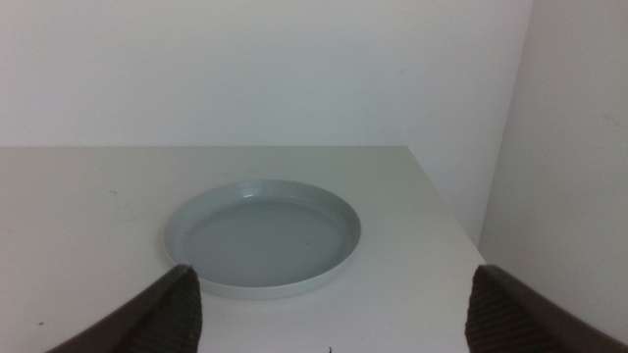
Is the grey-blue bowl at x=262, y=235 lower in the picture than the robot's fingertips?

No.

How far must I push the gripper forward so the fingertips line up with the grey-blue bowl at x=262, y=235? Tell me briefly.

Roughly 29.0 centimeters ahead of the tips.

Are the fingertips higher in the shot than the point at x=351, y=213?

No.

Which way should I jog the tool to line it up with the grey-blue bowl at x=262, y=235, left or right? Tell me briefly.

The grey-blue bowl at x=262, y=235? left.

